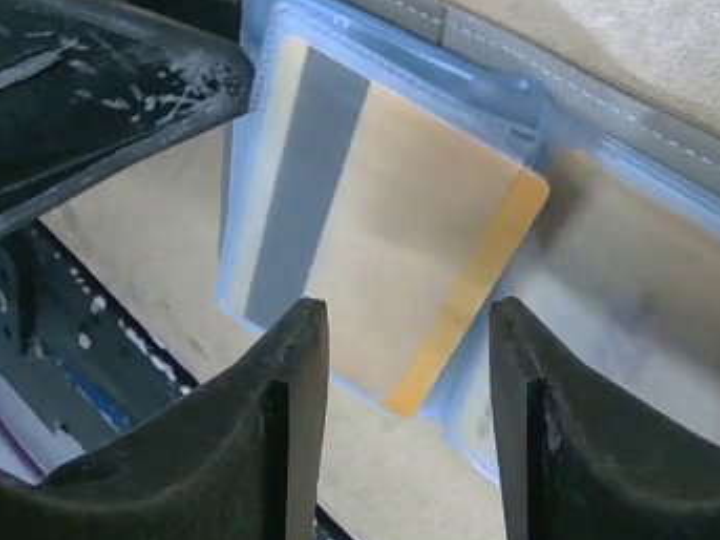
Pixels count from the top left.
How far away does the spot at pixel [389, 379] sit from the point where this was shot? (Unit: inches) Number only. 7.5
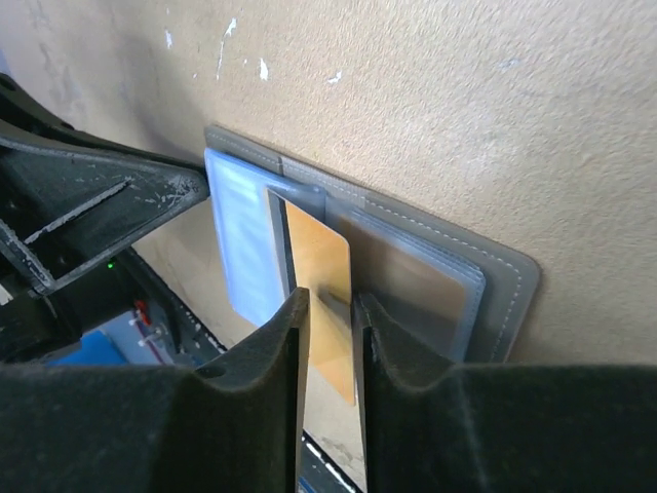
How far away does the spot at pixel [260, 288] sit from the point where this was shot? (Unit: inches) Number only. 8.0
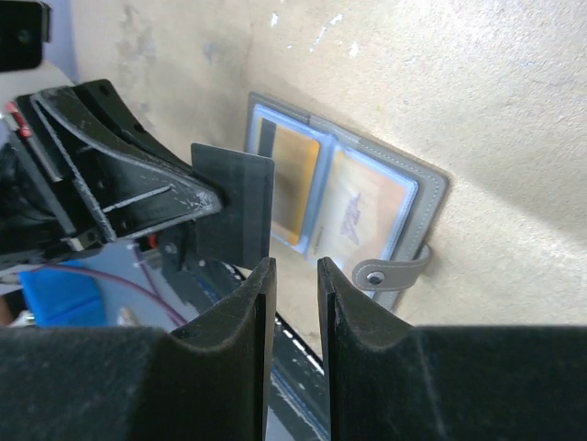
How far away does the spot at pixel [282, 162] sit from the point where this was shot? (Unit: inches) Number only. 9.9
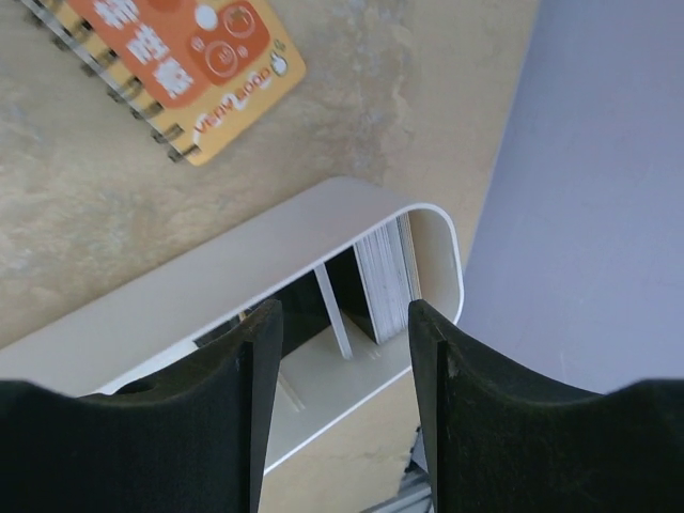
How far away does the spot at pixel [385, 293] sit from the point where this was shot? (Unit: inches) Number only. 9.8
